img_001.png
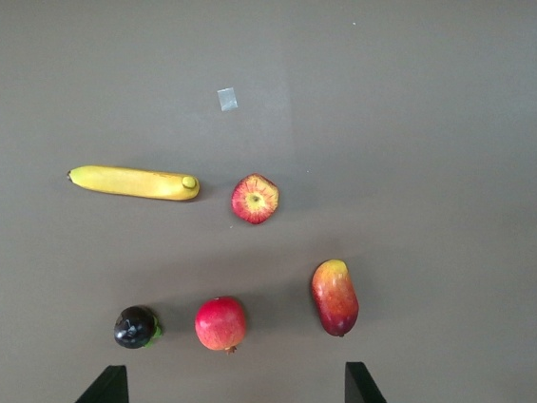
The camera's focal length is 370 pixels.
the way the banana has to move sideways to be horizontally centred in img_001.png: right.
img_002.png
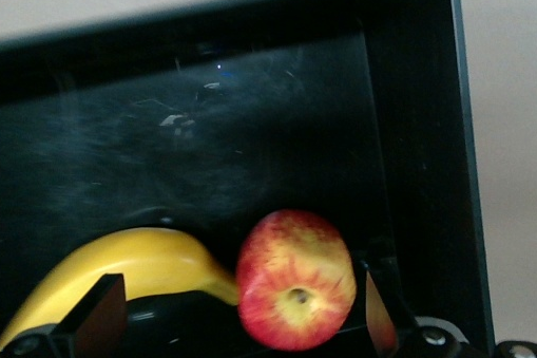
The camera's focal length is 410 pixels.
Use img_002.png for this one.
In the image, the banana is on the left.
